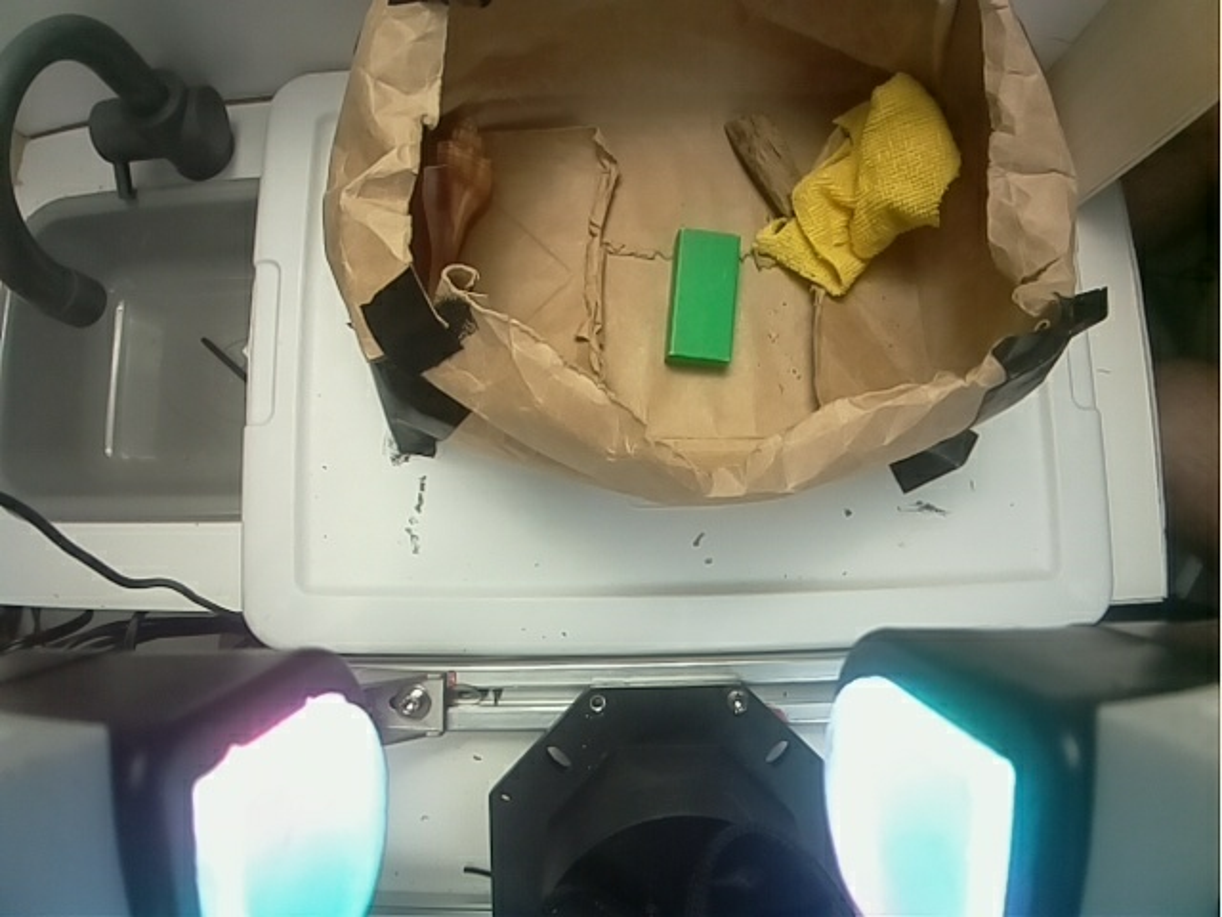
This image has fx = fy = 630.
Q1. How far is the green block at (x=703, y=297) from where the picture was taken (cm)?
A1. 28.3 cm

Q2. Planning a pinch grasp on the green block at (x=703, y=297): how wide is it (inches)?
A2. 1.2 in

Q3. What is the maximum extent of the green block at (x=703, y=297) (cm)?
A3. 6.2 cm

